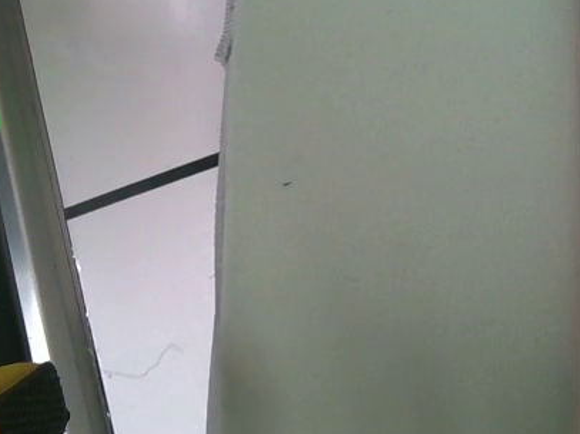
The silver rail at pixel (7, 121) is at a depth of 0.19 m.
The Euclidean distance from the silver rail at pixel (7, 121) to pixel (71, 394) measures 0.09 m.
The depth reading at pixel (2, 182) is 0.19 m.
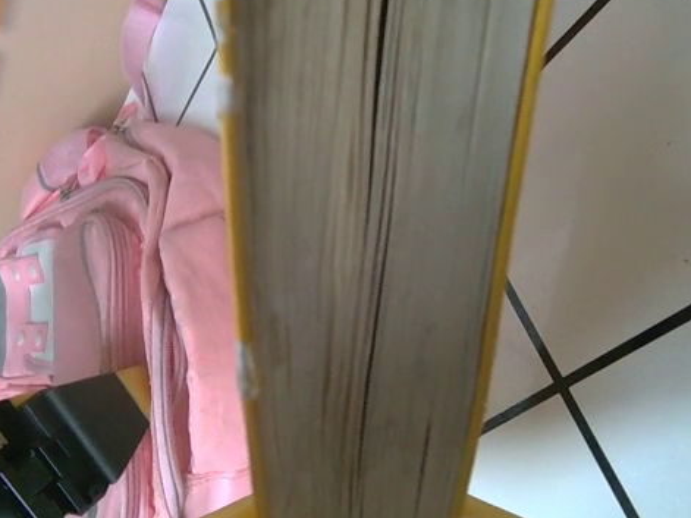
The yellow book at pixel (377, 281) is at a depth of 0.05 m.
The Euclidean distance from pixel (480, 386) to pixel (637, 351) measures 0.15 m.
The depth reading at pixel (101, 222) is 0.38 m.
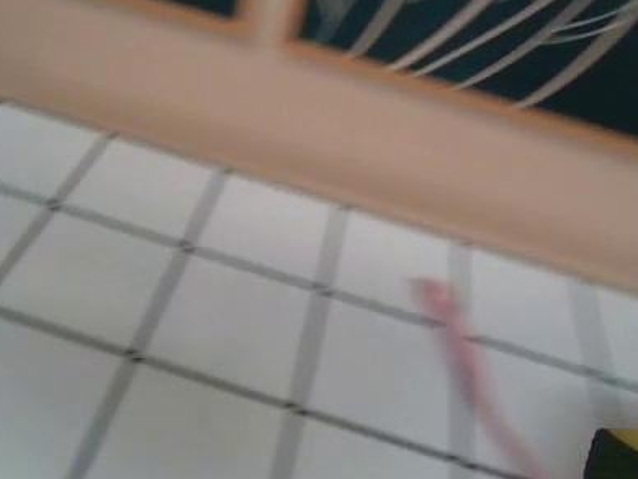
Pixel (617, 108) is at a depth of 0.48 m.
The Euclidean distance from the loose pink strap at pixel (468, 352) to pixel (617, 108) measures 0.21 m.
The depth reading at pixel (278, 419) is 0.37 m.
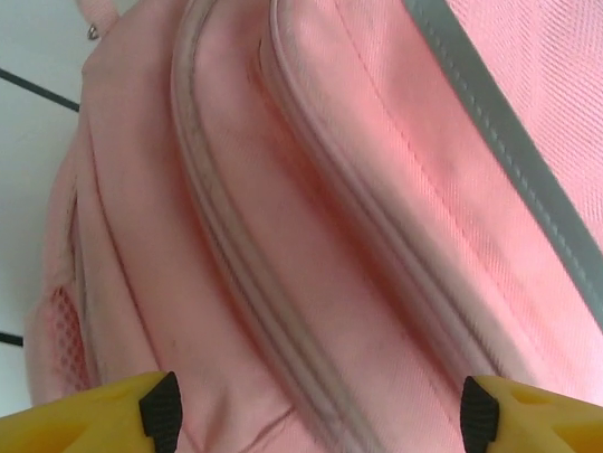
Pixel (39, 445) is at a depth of 0.07 m.
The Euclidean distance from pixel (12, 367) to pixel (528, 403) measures 0.18 m.
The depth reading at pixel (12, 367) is 0.17 m.
